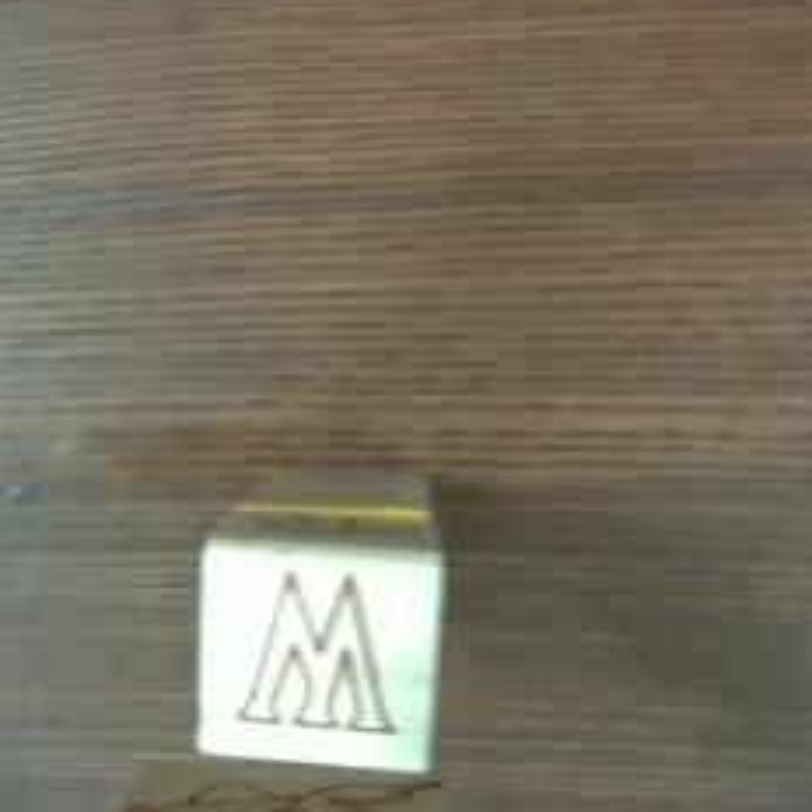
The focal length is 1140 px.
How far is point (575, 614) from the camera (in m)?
0.231
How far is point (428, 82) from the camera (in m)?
0.219
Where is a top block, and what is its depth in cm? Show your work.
Location: (323, 558)
Edges: (205, 613), (439, 624)
Size in pixels = sqrt((439 - 205)**2 + (624 - 613)**2) = 234 px
True size ~ 3.0 cm
Depth = focal length * true size / size in pixels = 1140 * 3.0 / 234 = 14.6 cm
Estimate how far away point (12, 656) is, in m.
0.248
